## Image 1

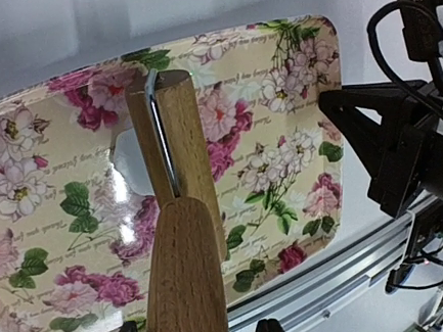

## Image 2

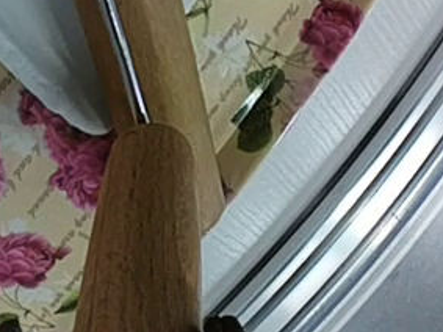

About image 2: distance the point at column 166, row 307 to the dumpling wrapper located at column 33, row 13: 103 mm
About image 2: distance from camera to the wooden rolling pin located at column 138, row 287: 94 mm
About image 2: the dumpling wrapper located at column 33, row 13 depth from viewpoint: 149 mm
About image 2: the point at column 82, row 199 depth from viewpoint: 198 mm
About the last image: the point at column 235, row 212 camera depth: 248 mm
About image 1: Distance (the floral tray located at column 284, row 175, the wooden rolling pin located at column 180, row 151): 157 mm
